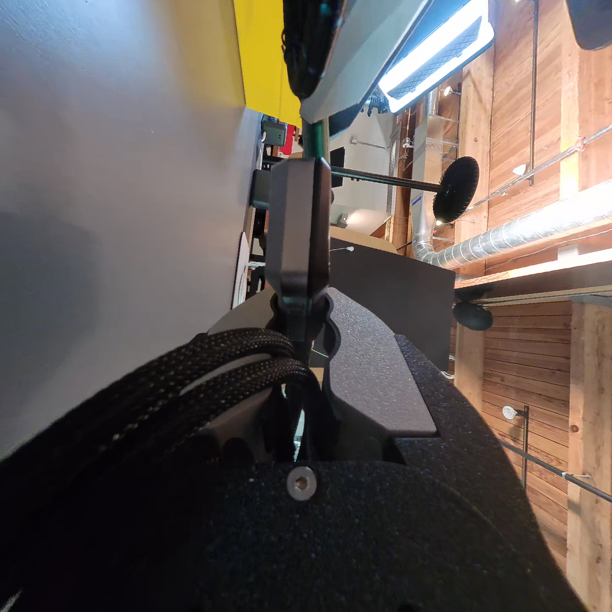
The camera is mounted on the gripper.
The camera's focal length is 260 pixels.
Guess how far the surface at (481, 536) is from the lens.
44 mm
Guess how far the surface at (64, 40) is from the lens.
78 mm
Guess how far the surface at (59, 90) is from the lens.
78 mm
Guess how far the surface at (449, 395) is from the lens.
73 mm
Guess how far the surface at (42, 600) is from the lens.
39 mm
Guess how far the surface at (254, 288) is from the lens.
1858 mm
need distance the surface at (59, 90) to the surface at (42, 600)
122 mm
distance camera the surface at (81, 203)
92 mm
